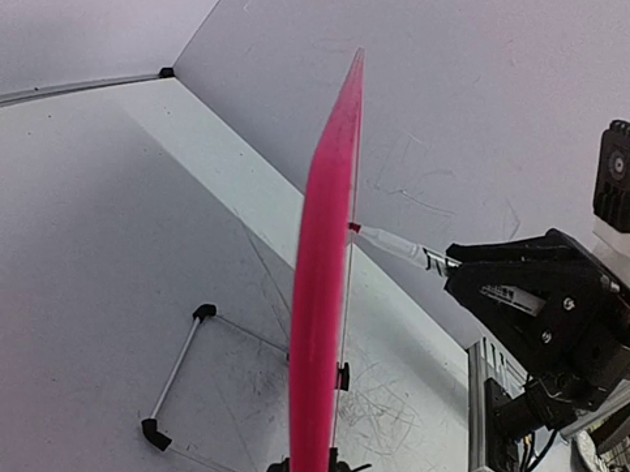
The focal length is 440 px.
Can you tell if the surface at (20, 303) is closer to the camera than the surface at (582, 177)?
yes
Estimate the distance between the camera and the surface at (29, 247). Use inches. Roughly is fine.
around 12 inches
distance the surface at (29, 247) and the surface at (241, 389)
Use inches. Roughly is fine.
around 9 inches
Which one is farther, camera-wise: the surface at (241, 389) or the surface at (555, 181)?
the surface at (555, 181)
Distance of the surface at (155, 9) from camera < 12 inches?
no
